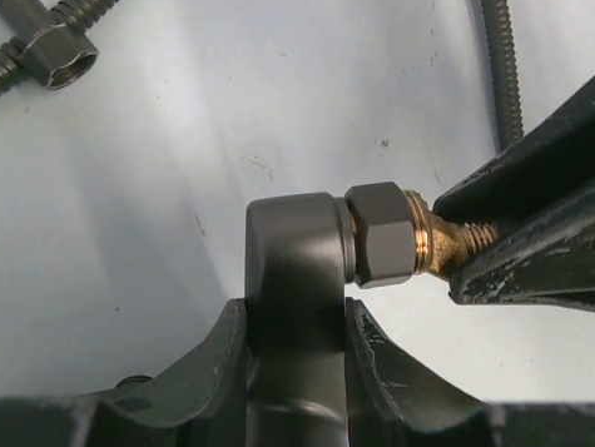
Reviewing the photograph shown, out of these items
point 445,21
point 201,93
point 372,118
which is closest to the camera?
point 201,93

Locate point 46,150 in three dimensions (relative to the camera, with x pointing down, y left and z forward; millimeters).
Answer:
(-29, 99, 195)

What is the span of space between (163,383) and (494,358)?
0.789ft

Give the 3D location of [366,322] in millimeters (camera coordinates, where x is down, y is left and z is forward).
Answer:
(24, -17, 117)

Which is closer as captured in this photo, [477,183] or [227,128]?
[477,183]

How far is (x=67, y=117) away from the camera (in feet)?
0.652

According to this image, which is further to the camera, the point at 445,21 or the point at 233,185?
the point at 445,21

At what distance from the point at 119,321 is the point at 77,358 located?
0.021m

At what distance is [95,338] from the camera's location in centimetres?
19.8

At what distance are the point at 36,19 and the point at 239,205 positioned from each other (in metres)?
0.103

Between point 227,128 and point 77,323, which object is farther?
point 227,128

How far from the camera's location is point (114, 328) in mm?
201

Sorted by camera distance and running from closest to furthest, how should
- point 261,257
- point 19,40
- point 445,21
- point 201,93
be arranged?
point 261,257, point 19,40, point 201,93, point 445,21

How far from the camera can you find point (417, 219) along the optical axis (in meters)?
0.138

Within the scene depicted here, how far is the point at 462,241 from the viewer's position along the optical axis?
14.2 cm

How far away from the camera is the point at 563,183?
0.147 meters

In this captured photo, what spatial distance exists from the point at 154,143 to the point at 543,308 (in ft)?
0.791

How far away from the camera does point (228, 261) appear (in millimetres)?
220

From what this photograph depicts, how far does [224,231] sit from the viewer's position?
0.221 meters

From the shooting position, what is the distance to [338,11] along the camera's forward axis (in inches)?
9.79

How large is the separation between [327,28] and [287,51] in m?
0.026

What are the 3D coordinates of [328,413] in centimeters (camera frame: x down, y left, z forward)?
(5.4, -0.9, 13.6)

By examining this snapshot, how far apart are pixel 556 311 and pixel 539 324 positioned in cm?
1.7
